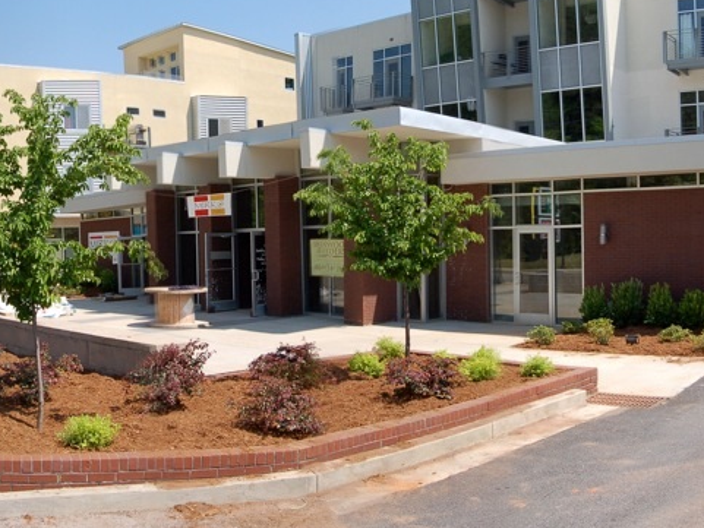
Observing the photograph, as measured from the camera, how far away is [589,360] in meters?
16.6

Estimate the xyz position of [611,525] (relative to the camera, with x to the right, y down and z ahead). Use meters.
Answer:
(1.78, 1.86, 7.80)

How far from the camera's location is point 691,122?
38508 millimetres

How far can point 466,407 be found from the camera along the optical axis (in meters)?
10.9

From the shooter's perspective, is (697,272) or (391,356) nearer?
(391,356)

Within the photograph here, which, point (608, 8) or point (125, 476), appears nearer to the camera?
point (125, 476)

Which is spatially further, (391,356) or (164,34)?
(164,34)

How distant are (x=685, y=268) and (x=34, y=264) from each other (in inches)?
549

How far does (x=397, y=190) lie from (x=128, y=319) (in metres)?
12.2

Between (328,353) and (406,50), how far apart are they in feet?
91.3

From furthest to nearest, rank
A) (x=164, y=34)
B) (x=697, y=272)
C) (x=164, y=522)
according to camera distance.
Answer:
(x=164, y=34) → (x=697, y=272) → (x=164, y=522)

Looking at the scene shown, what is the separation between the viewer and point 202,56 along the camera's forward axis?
6130 cm

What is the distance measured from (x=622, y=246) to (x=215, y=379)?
1041cm

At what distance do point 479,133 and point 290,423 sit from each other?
1307cm

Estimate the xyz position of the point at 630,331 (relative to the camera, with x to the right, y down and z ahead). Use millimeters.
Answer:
(4806, 1164, 19361)

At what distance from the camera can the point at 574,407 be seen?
41.6ft

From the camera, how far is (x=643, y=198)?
20385mm

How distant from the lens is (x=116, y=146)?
9887 mm

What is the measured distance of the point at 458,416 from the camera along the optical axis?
426 inches

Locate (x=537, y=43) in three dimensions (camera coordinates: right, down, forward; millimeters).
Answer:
(6645, -8180, 38673)

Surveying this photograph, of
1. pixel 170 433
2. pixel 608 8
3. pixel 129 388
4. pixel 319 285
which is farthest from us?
pixel 608 8

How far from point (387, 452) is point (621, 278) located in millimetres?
12028

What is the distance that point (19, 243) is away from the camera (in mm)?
9641
